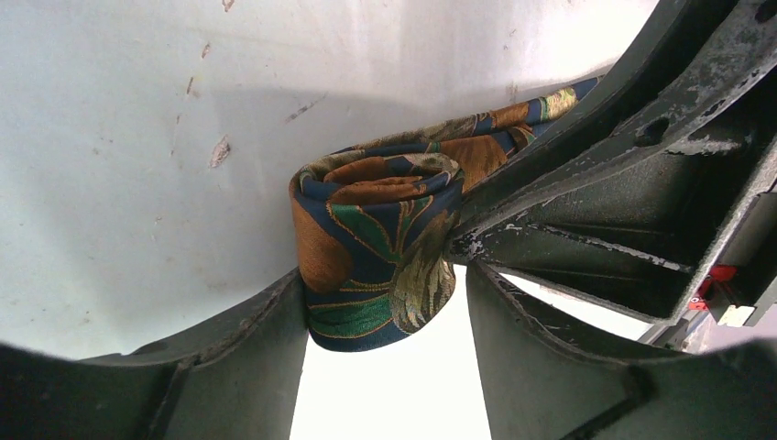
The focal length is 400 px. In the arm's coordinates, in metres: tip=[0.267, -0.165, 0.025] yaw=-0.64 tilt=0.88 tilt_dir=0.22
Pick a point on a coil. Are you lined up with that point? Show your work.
Coil: pixel (376, 248)
Going straight down, the gripper lands at: (385, 267)
Offset right in the picture ≈ -0.021 m
Offset up in the picture ≈ 0.018 m
Picture right, in the arm's axes = (cos(yaw), sin(yaw)) = (cos(-0.64), sin(-0.64)) = (0.802, -0.597)
Picture up, in the arm's axes = (-sin(yaw), cos(yaw)) = (0.597, 0.802)
Move = offset right * picture right + offset up * picture up = -0.021 * (0.802, -0.597) + 0.018 * (0.597, 0.802) = (-0.006, 0.027) m
New position = tip + move = (0.267, -0.165) + (-0.006, 0.027) = (0.261, -0.138) m
Distance to move = sqrt((-0.006)^2 + 0.027^2) = 0.028 m
Lined up (within 0.02 m)? 0.028 >= 0.02, so no
